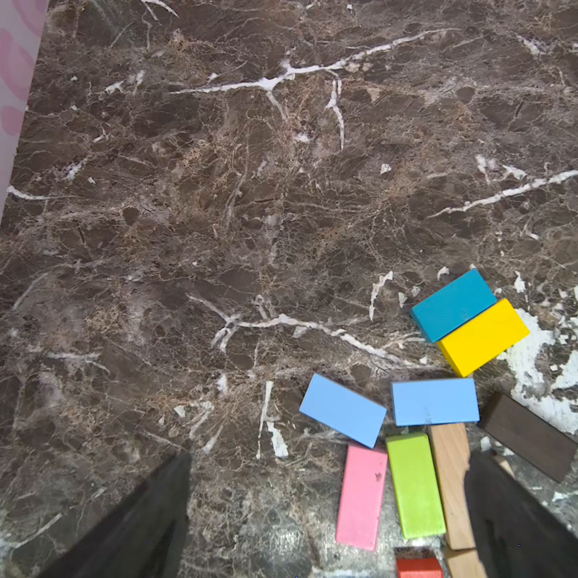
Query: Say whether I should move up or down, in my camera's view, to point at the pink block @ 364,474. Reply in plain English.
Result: Needs to go down.
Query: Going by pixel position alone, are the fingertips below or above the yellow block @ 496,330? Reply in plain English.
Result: The fingertips appear below the yellow block @ 496,330 in the 2D image.
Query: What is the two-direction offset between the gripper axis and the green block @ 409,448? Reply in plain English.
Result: The in-plane displacement from the gripper axis to the green block @ 409,448 amounts to 59 mm to the right and 114 mm down.
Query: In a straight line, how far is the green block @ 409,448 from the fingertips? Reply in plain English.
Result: I estimate 161 mm.
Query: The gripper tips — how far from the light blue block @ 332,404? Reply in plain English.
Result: The light blue block @ 332,404 is 151 mm away.
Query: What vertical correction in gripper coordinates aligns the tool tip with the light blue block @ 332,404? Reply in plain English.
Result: Move 95 mm down.
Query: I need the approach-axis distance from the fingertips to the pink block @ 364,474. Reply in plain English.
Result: Roughly 88 mm.
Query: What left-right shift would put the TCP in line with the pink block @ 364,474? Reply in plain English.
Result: I'd say 27 mm to the right.
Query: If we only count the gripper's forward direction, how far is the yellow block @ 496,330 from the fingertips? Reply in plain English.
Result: Looks like 143 mm.
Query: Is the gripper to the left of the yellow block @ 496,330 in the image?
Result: yep
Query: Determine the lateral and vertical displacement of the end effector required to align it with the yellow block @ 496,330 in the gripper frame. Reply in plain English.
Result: Move 128 mm to the right and 50 mm down.
